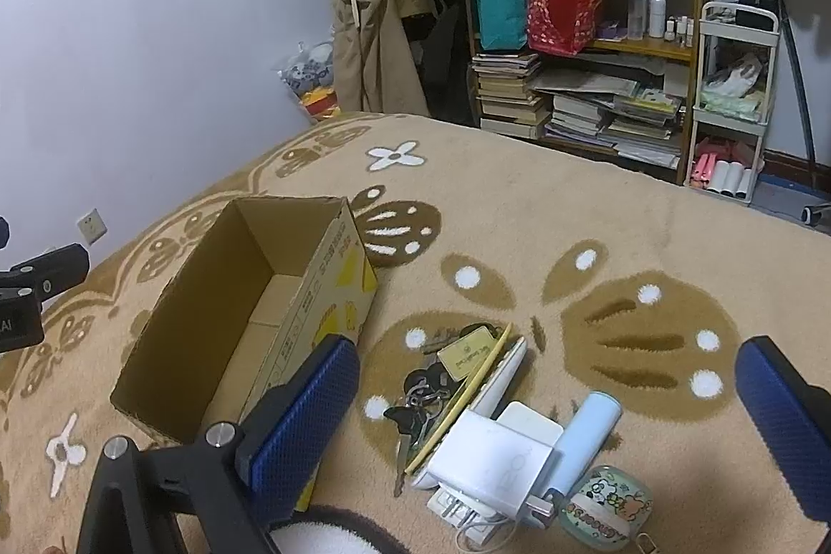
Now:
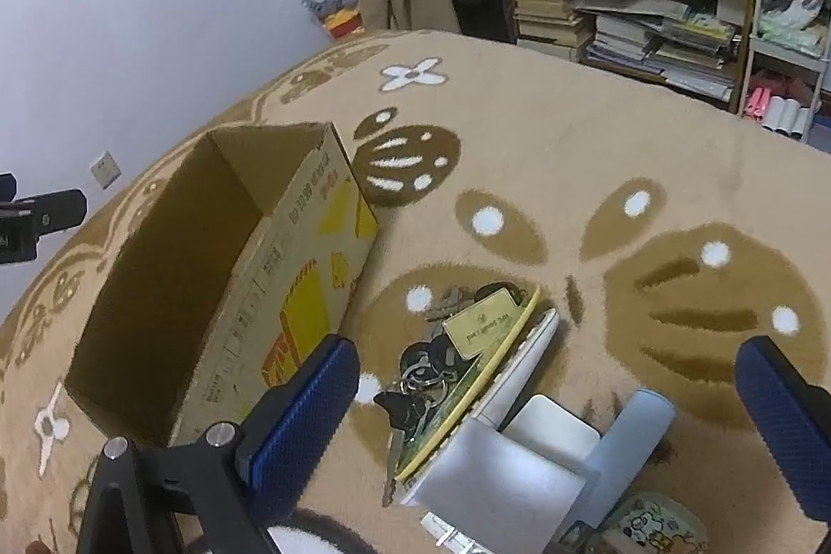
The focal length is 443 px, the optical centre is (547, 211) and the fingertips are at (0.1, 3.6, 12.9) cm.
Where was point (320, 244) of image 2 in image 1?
[338, 293]
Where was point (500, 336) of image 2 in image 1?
[481, 362]
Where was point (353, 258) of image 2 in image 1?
[360, 307]
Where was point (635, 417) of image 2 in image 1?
[589, 413]
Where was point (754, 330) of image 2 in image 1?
[682, 347]
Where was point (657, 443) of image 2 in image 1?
[608, 433]
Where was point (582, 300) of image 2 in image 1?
[544, 334]
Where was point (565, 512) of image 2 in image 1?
[540, 481]
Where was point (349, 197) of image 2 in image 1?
[358, 258]
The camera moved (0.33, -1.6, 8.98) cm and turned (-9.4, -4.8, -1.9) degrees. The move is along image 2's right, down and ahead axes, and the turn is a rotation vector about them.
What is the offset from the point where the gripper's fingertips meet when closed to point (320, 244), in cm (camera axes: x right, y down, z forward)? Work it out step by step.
In image 1: (338, 293)
Lens distortion: significant, but it mostly cancels in the depth
Without the rotation = (338, 293) rotated by (9.4, 4.8, 1.9) degrees = (383, 212)
Shift in x = 383 - 320 = 63 px
Pixels from centre = 383 - 547 = -164 px
Depth = (focal length × move right - pixels from centre × move ahead) / shift = (443 × 0.33 - (-164) × 8.98) / 63 = (146.19 - (-1472.72)) / 63 = 1618.91 / 63 = 25.7 cm
Right of the camera ≈ -14.5 cm
Down from the camera ≈ 2.1 cm
Offset = (right, down, depth) - fingertips = (-14.5, 2.1, 25.7) - (0.1, 3.6, 12.9) = (-14.6, -1.5, 12.8) cm
Between the fingers? no
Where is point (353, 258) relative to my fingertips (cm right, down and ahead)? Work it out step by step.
In image 1: (360, 307)
Lens distortion: too large to triangulate
Depth ≈ 30.5 cm
Right of the camera ≈ -14.4 cm
Down from the camera ≈ 3.5 cm
Offset = (right, down, depth) - fingertips = (-14.4, 3.5, 30.5) - (0.1, 3.6, 12.9) = (-14.5, -0.1, 17.6) cm
Between the fingers? no
